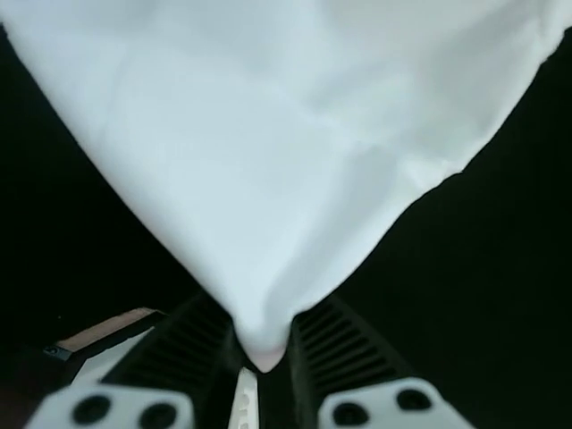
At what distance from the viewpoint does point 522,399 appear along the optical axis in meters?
0.236

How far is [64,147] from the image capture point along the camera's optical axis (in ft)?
0.607

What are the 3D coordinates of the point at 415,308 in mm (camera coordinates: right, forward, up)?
(70, 214, -53)

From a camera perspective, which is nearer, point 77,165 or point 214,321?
point 214,321

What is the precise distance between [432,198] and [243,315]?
118mm

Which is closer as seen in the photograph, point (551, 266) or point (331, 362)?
point (331, 362)

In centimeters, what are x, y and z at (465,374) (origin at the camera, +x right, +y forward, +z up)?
(10.4, 23.0, -9.4)

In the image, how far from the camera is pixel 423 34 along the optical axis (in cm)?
15.5

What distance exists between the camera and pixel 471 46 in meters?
0.158

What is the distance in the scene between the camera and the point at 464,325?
21.7 cm

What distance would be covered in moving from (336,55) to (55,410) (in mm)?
138

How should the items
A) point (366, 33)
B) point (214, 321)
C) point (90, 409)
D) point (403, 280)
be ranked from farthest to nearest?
point (403, 280), point (366, 33), point (214, 321), point (90, 409)

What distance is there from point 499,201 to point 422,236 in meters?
0.038

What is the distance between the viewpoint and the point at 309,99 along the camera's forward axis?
0.156 meters

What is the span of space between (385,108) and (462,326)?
0.130 meters

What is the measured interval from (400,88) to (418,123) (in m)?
0.016

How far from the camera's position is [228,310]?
113mm

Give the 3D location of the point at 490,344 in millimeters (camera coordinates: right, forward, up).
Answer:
(114, 222, -74)

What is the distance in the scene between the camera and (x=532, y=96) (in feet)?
0.564

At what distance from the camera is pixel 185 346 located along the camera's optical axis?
9.4cm

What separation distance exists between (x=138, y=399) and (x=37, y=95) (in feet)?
0.507

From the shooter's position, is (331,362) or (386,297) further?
(386,297)

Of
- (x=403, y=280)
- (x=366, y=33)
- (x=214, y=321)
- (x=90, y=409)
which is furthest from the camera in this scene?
(x=403, y=280)
